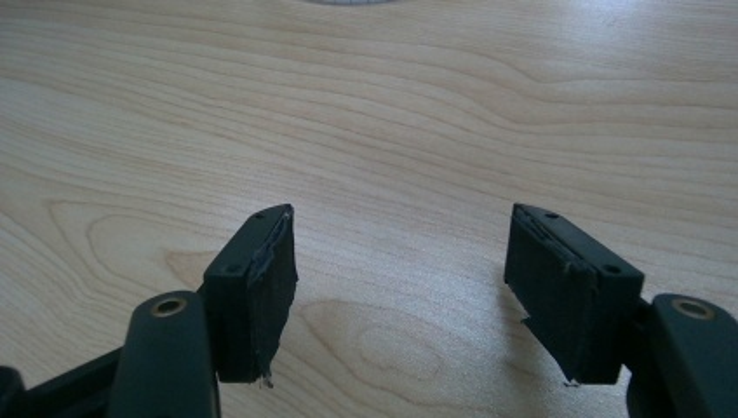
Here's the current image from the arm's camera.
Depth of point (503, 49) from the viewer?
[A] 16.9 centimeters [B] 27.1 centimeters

[A] 16.9 centimeters

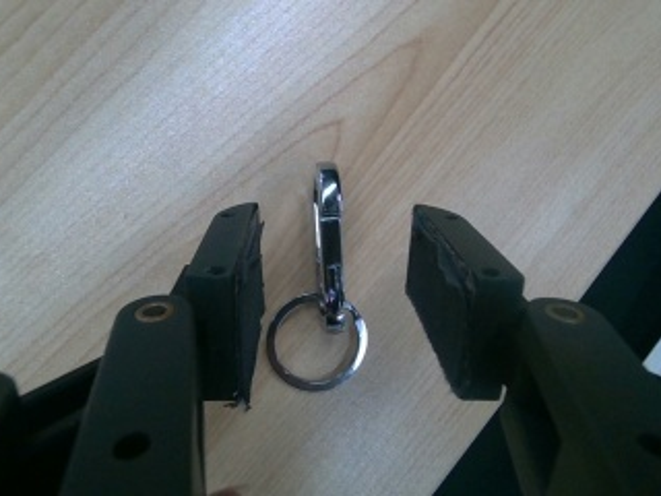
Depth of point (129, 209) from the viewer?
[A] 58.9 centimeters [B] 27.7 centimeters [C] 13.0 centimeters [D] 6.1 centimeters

[C] 13.0 centimeters

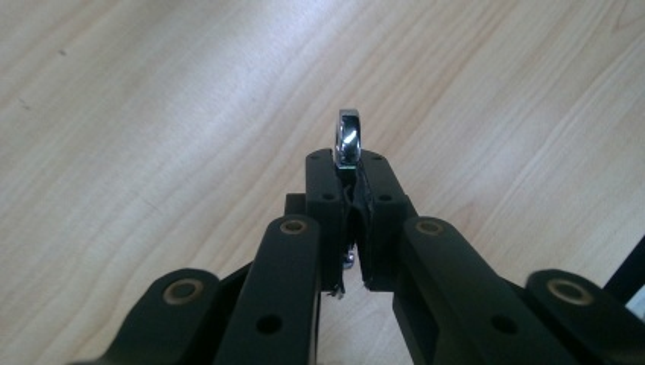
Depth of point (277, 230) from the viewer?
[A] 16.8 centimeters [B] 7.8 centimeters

[B] 7.8 centimeters

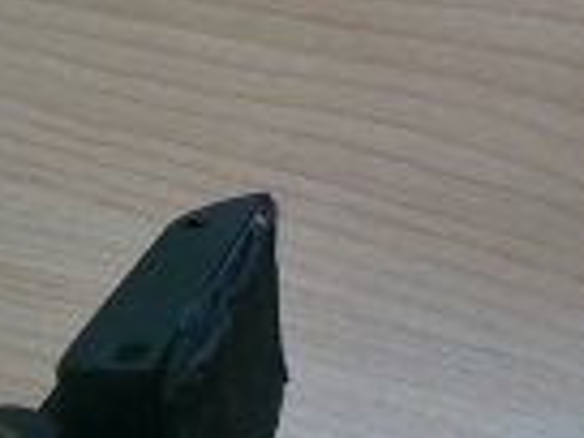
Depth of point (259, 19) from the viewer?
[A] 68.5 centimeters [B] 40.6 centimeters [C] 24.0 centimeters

[C] 24.0 centimeters

